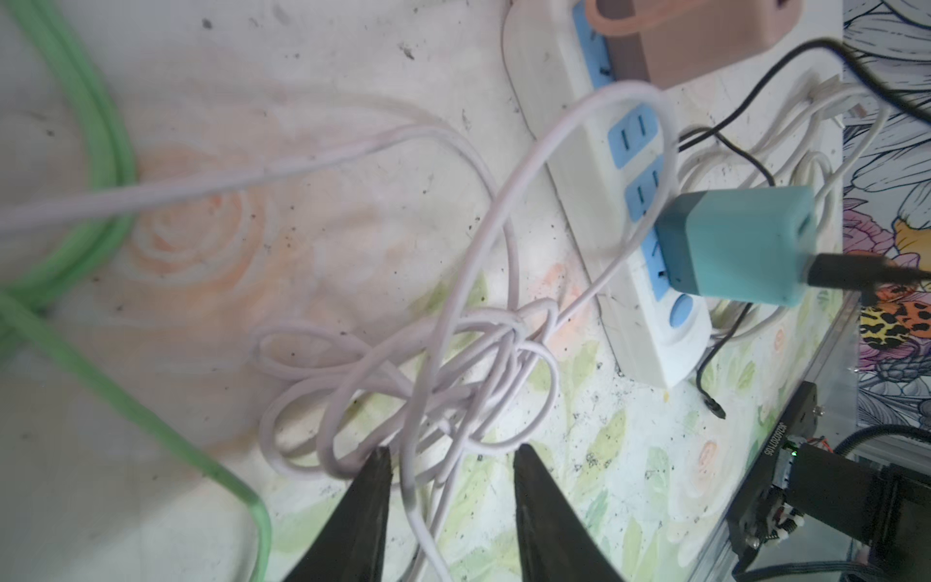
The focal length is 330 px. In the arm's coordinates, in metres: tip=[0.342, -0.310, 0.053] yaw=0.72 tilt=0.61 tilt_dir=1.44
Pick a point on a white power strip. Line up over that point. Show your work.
White power strip: pixel (606, 162)
Going straight down, the gripper lands at: (408, 416)
Gap right in the image ≈ 0.075 m
Gap up in the image ≈ 0.091 m
Image right, in the arm's axes = (cos(yaw), sin(yaw)) = (cos(0.72), sin(0.72)) = (0.752, 0.659)
Image up, in the arm's axes = (-sin(yaw), cos(yaw)) = (-0.659, 0.752)
Move = gap right × image right + gap up × image up = 0.075 × (0.752, 0.659) + 0.091 × (-0.659, 0.752) = (-0.004, 0.118) m
New position = tip + move = (0.342, -0.310) + (-0.004, 0.118) = (0.338, -0.192) m
Distance to move = √((-0.004)² + 0.118²) = 0.118 m
Lined up to begin with (within 0.02 m)? 0.118 ≥ 0.02, so no
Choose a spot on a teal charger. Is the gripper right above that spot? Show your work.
Teal charger: pixel (735, 237)
Going straight down, the gripper lands at: (408, 416)
Gap right in the image ≈ 0.113 m
Gap up in the image ≈ 0.063 m
Image right, in the arm's axes = (cos(yaw), sin(yaw)) = (cos(0.72), sin(0.72)) = (0.752, 0.659)
Image up, in the arm's axes = (-sin(yaw), cos(yaw)) = (-0.659, 0.752)
Move = gap right × image right + gap up × image up = 0.113 × (0.752, 0.659) + 0.063 × (-0.659, 0.752) = (0.043, 0.122) m
New position = tip + move = (0.342, -0.310) + (0.043, 0.122) = (0.385, -0.188) m
Distance to move = √(0.043² + 0.122²) = 0.129 m
Lined up (within 0.02 m)? 0.129 ≥ 0.02, so no
